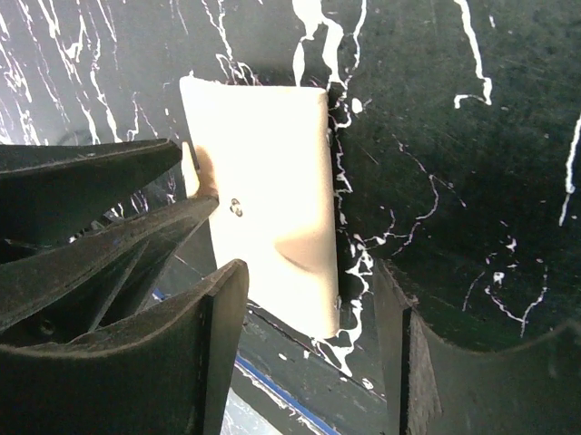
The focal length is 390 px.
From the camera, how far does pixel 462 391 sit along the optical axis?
0.052 metres

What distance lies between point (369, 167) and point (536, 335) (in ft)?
0.260

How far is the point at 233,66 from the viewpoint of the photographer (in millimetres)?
163

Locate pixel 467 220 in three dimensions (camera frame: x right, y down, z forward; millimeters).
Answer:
(57, 1, 121)

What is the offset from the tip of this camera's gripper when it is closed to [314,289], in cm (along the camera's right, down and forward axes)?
(0.4, 1.2, 2.3)

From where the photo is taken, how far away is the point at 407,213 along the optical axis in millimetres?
136

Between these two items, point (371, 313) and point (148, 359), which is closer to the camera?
point (148, 359)

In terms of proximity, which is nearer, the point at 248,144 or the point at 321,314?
the point at 248,144

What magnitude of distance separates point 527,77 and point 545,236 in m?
0.045

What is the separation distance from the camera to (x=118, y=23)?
0.677 feet

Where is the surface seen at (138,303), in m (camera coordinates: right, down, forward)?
(-0.067, 0.038, 0.182)

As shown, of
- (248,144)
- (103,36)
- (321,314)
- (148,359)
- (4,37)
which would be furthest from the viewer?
(4,37)

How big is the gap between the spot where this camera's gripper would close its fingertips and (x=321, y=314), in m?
0.039

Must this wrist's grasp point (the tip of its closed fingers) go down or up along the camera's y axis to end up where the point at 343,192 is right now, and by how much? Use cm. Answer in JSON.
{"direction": "up", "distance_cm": 2.9}

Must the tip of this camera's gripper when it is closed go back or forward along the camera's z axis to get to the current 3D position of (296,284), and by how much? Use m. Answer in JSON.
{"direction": "forward", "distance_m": 0.027}

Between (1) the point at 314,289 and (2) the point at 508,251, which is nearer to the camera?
(2) the point at 508,251

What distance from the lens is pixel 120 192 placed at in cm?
18.8

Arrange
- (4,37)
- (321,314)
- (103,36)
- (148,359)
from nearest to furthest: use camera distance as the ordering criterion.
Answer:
(148,359) < (321,314) < (103,36) < (4,37)

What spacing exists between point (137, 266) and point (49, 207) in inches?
1.67

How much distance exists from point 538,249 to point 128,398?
11.0 centimetres

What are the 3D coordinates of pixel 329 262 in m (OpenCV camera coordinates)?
(0.016, 0.019, 0.164)

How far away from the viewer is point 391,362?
104 millimetres

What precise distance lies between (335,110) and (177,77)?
0.306ft

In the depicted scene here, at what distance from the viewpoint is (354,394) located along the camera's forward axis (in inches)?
8.48

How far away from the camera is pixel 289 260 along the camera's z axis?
171mm

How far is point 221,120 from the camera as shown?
16.1cm

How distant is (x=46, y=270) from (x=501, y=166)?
0.466ft
